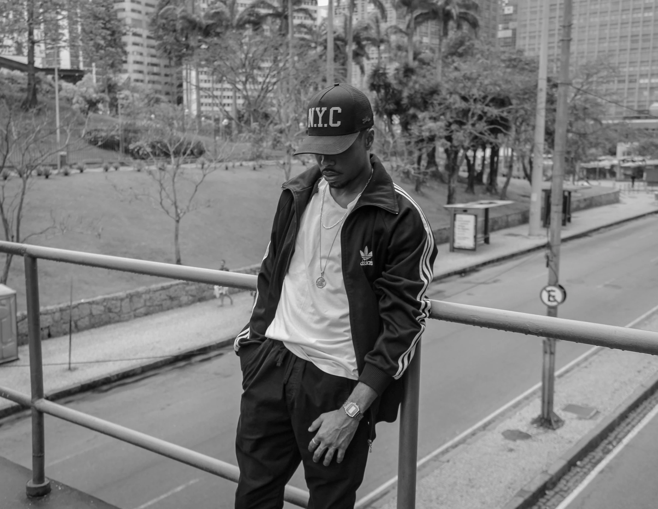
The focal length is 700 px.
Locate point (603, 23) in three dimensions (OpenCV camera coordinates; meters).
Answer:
(25.53, -21.46, 65.00)

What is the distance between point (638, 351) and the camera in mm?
1666

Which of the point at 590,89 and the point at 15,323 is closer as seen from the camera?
the point at 15,323

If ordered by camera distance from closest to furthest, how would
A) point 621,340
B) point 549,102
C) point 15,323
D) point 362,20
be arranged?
point 621,340 → point 15,323 → point 549,102 → point 362,20

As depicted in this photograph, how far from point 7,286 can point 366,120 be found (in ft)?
54.2

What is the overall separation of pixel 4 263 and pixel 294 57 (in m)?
19.1

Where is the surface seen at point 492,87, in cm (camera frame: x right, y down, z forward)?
(772, -787, 3297)

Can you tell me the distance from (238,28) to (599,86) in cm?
2115

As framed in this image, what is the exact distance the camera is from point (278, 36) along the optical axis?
3403 cm

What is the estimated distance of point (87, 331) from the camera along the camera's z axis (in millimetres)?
16359

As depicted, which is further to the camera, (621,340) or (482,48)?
(482,48)

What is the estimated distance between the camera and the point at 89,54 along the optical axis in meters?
36.7

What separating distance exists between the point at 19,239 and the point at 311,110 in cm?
1807

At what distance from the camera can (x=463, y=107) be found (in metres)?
32.6

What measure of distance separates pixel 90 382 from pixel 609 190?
50768 mm

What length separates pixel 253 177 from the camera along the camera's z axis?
32125mm

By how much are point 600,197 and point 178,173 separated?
33.9 meters

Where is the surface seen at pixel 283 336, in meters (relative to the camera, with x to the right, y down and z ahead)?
(-0.14, 0.25, 2.11)

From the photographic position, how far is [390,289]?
192cm

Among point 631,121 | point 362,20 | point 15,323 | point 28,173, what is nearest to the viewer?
point 15,323

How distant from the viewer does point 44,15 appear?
2939cm

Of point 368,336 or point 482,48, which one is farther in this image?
point 482,48

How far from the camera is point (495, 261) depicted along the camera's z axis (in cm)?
2775
